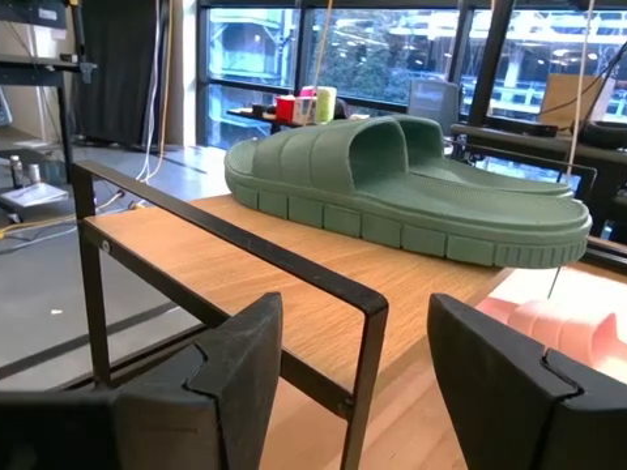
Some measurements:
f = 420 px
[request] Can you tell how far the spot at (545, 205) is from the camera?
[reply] Estimated at 23.7 centimeters.
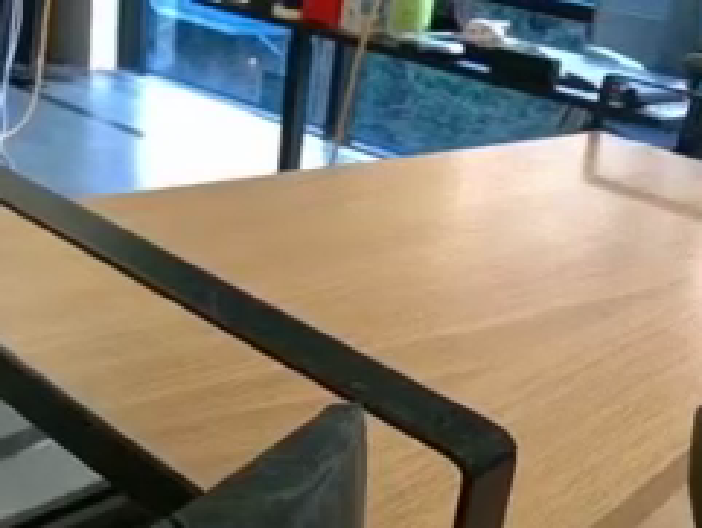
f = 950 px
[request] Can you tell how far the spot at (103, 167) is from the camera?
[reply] Estimated at 342.5 centimeters.
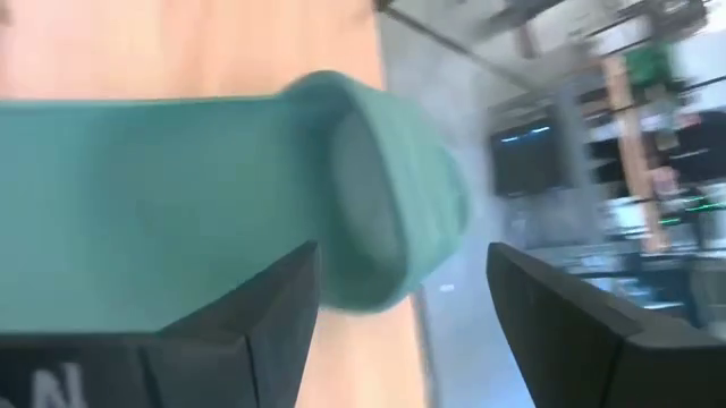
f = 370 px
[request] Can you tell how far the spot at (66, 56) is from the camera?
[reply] Estimated at 13.2 centimeters.
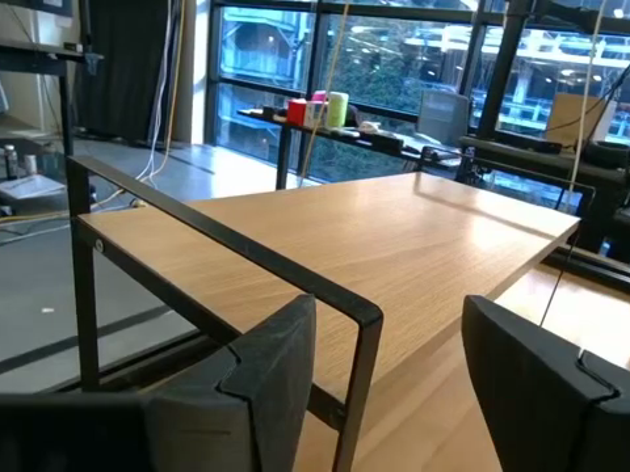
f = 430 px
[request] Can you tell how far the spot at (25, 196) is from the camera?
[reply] Estimated at 265.1 centimeters.
